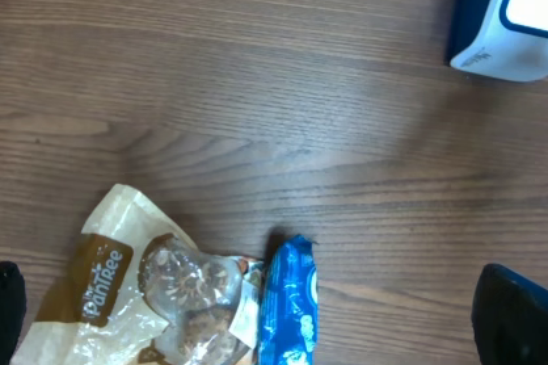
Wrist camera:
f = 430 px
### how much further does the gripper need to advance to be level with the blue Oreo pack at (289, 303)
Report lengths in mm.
Around 183 mm to go.

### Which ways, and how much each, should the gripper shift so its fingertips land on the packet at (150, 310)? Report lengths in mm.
77 mm left, 209 mm down and 179 mm forward from the fingertips.

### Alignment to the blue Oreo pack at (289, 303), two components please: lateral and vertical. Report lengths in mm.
Jog 38 mm right and 206 mm down.

